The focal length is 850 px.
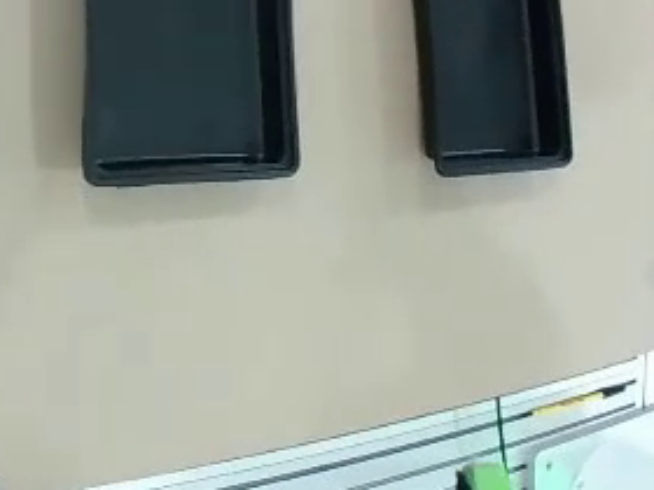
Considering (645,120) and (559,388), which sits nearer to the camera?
(645,120)

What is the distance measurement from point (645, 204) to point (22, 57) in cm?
55.8

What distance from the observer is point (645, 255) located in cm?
75.1

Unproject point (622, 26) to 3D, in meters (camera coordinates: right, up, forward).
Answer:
(0.271, 0.194, 0.715)

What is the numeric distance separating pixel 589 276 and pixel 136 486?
42.6cm

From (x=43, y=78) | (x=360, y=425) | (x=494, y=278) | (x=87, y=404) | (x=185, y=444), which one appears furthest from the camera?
(x=494, y=278)

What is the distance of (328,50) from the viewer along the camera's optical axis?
568 millimetres

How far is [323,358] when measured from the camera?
58.7 centimetres

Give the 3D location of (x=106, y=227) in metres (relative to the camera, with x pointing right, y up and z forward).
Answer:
(-0.134, 0.011, 0.501)

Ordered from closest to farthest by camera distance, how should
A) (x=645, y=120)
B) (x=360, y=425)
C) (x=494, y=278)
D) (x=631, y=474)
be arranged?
(x=360, y=425) < (x=494, y=278) < (x=645, y=120) < (x=631, y=474)

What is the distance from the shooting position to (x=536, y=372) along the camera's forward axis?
692 millimetres

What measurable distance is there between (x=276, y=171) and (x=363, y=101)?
0.10m

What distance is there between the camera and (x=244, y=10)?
531 millimetres

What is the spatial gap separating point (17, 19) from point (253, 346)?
26.0 centimetres

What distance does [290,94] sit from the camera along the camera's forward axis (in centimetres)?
52.6

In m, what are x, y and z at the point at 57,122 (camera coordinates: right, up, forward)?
(-0.160, 0.073, 0.479)

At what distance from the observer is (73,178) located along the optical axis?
1.600 ft

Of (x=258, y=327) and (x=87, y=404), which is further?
(x=258, y=327)

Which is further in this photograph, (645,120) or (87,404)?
(645,120)

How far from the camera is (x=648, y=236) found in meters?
0.75

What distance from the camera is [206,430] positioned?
547mm

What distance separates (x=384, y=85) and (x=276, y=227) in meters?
0.13

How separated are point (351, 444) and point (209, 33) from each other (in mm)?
415
